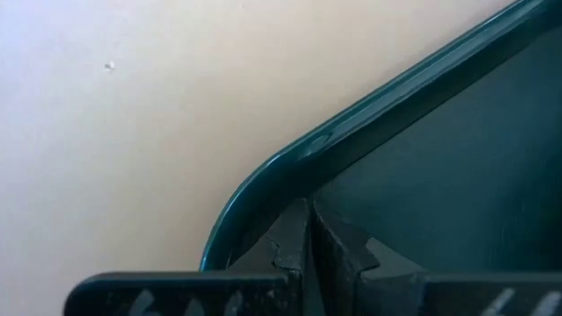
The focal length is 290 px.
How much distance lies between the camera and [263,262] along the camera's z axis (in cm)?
6.1

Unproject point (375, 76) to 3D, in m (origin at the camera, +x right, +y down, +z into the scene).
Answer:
(0.044, -0.038, 0.137)

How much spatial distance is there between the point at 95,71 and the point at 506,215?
0.19 m

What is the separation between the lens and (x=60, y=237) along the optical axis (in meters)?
0.12

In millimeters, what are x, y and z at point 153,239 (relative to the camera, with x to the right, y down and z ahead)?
(-54, 34, 123)

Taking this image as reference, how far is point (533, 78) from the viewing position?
0.424ft

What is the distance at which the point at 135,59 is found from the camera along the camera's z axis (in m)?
0.13

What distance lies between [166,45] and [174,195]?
66 millimetres

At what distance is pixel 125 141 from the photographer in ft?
0.41

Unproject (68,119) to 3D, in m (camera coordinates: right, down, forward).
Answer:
(-0.090, -0.016, 0.123)

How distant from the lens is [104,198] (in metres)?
0.12

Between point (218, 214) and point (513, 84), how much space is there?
14.3cm

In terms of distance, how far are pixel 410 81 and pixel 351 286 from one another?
96 mm

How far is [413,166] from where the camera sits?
4.94 inches

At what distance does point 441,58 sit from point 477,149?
0.142ft

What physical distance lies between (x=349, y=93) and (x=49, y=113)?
131 mm

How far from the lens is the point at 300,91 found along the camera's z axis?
5.24 inches

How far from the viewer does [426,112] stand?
0.410 feet
